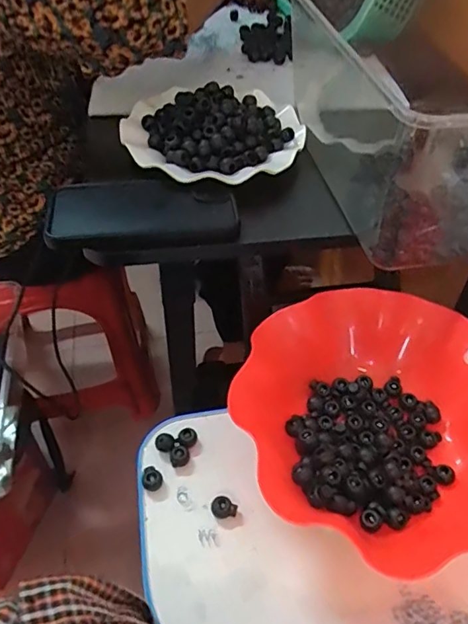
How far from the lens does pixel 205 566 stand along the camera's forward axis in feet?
1.18

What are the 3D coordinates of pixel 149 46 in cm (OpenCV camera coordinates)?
(-8.1, -25.2, 48.5)

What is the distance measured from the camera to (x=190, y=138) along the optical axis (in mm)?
489

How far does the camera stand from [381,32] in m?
0.67

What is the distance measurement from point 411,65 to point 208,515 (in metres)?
0.62

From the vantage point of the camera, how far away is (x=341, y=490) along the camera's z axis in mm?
368

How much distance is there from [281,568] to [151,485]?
11.2 cm

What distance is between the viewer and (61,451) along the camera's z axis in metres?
1.08

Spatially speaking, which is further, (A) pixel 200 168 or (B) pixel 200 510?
(A) pixel 200 168

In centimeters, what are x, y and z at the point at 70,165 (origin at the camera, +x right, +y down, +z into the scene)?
(-23.1, -20.7, 72.4)

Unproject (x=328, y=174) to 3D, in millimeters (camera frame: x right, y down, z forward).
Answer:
(93, -134, 500)

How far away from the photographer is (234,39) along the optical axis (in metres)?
0.72

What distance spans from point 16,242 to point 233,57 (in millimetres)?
396

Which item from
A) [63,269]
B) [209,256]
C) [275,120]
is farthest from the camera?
[63,269]

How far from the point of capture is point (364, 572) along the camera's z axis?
0.36m

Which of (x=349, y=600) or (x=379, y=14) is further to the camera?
(x=379, y=14)

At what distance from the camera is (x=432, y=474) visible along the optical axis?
0.40m

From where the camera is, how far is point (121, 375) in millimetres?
1073

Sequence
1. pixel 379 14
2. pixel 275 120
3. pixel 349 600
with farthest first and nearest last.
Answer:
pixel 379 14
pixel 275 120
pixel 349 600

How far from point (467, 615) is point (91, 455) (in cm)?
88.1

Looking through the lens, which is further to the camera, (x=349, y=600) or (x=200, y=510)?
(x=200, y=510)

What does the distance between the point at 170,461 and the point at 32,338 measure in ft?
3.29

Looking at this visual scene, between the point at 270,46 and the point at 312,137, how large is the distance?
0.794 ft
